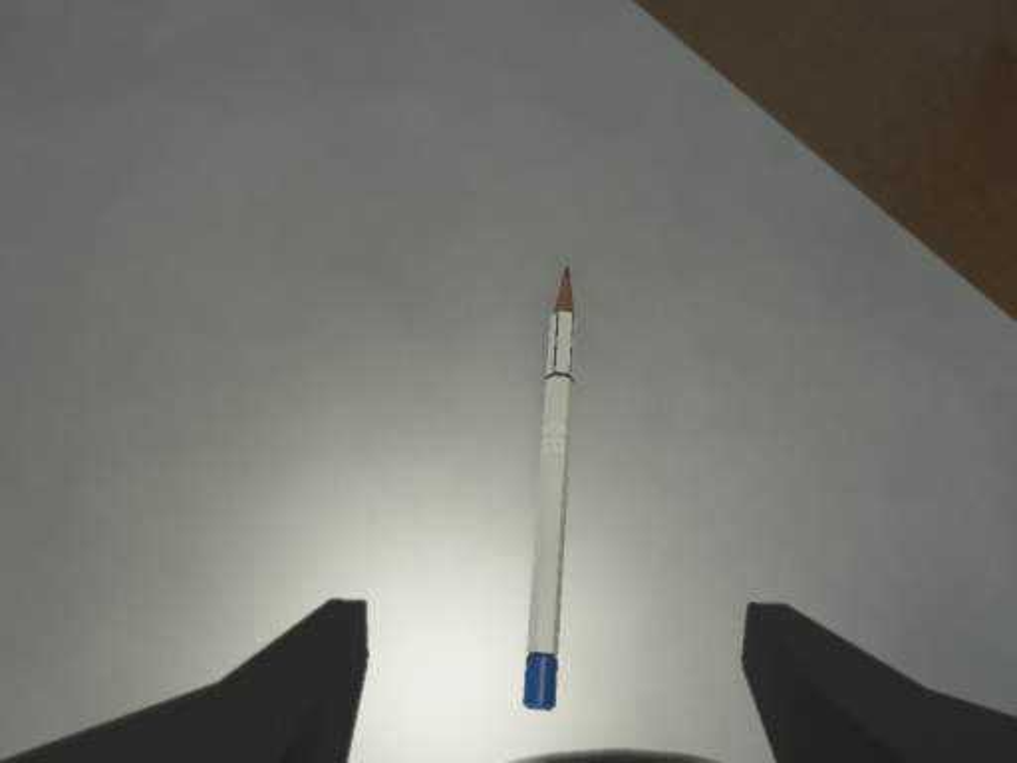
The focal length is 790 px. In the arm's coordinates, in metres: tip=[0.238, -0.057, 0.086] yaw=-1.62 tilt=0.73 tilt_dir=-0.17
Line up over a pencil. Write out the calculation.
Pencil: at (551, 509)
Spot straight below the gripper: (512, 666)
Gap right in the image: about 0.009 m
Gap up in the image: about 0.037 m
Image right, in the arm's axes = (cos(yaw), sin(yaw)) = (cos(-1.62), sin(-1.62)) = (-0.049, -0.999)
Image up, in the arm's axes = (-sin(yaw), cos(yaw)) = (0.999, -0.049)
Move = gap right * image right + gap up * image up = 0.009 * (-0.049, -0.999) + 0.037 * (0.999, -0.049) = (0.037, -0.011) m
New position = tip + move = (0.238, -0.057) + (0.037, -0.011) = (0.275, -0.068) m
Length of the move = sqrt(0.037^2 + (-0.011)^2) = 0.039 m
Already lined up (within 0.02 m)? 0.039 >= 0.02, so no
